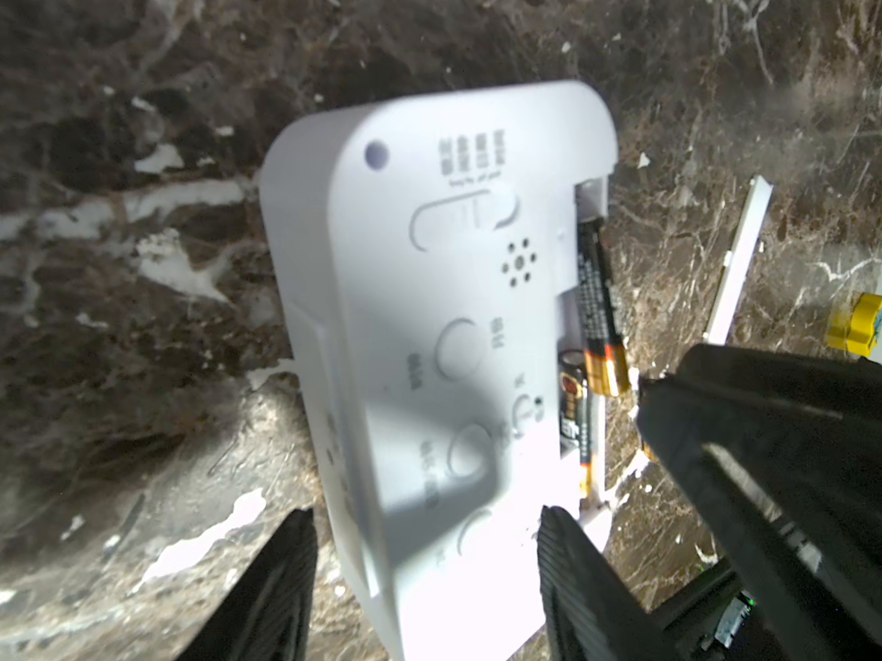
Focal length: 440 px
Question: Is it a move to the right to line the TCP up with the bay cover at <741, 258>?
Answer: yep

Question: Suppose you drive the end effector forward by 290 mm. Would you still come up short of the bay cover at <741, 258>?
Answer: nope

